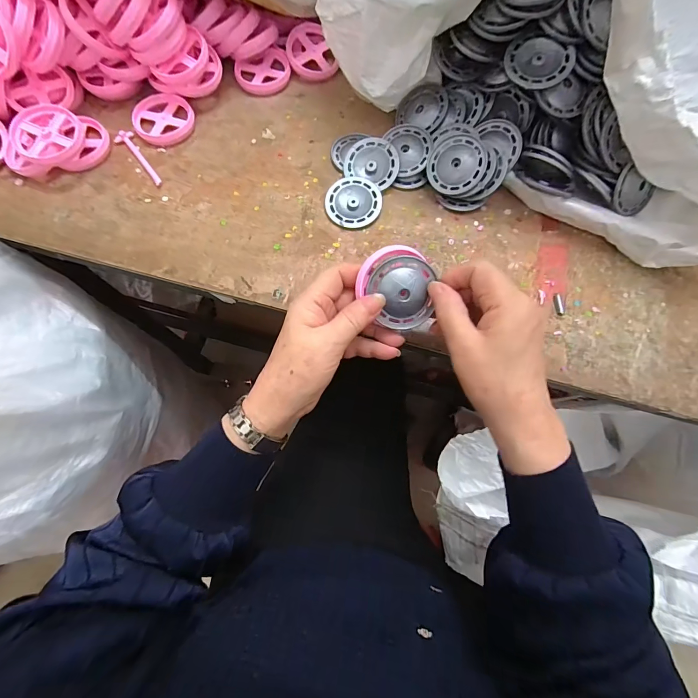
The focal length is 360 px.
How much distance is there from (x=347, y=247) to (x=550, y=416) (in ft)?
0.774

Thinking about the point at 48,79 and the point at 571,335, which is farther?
the point at 48,79

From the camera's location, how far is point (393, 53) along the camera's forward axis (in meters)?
0.349

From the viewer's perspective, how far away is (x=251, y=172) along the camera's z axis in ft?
1.282

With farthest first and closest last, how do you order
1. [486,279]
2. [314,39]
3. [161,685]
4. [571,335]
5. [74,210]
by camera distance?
1. [314,39]
2. [74,210]
3. [571,335]
4. [486,279]
5. [161,685]

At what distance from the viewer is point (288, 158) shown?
0.398m

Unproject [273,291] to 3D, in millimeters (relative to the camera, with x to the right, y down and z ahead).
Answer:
(-73, -56, 348)

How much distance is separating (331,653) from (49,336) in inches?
16.20

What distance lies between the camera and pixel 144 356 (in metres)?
0.523

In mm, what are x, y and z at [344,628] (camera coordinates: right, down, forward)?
(-4, 205, 264)

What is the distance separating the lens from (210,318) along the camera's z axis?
96.8 cm

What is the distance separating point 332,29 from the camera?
0.361 m

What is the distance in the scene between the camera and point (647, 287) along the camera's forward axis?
1.176 ft

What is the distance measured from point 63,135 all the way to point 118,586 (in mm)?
433

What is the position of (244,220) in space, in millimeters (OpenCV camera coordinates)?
(-108, -133, 372)

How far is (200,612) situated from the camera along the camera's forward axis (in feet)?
0.821

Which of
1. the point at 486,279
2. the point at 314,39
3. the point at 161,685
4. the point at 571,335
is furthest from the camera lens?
the point at 314,39

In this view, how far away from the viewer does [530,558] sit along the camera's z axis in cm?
25.4

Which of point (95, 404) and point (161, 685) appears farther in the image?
point (95, 404)

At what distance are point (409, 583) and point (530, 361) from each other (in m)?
0.250

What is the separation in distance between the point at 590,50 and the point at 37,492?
666 millimetres

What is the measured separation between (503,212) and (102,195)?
424mm

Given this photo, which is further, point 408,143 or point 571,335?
point 408,143
